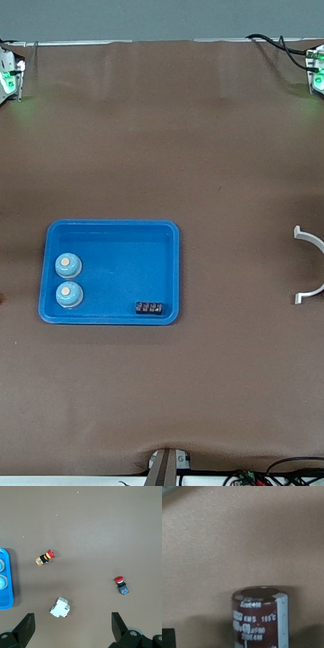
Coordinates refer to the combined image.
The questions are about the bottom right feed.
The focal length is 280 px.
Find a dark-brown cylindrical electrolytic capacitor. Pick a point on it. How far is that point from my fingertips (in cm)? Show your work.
Where the fingertips would meet: at (257, 644), depth ≈ 16.4 cm
Dark-brown cylindrical electrolytic capacitor: at (259, 636), depth ≈ 13.7 cm
Forward = object depth - fingertip depth = 13.7 - 16.4 = -2.7 cm
Right of the fingertips ≈ 0.3 cm
Down from the fingertips ≈ -1.4 cm
Distance = sqrt(forward^2 + right^2 + down^2) = sqrt((-2.7)^2 + 0.3^2 + (-1.4)^2) = 3.1 cm
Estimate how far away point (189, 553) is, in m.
0.162
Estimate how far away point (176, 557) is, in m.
0.162
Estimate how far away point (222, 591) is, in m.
0.163
